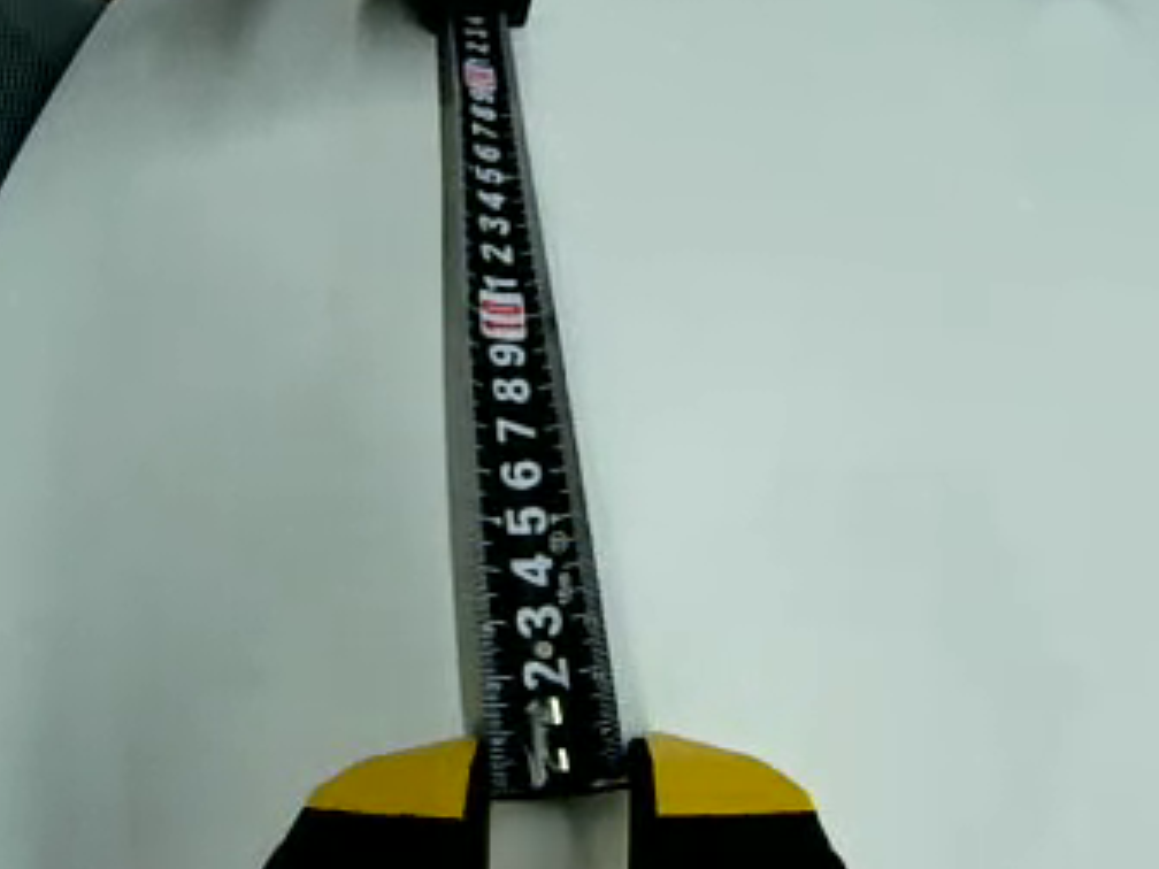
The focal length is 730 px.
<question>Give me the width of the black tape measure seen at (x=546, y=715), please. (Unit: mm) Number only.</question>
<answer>25</answer>
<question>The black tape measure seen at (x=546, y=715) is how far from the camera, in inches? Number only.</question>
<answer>4.6</answer>
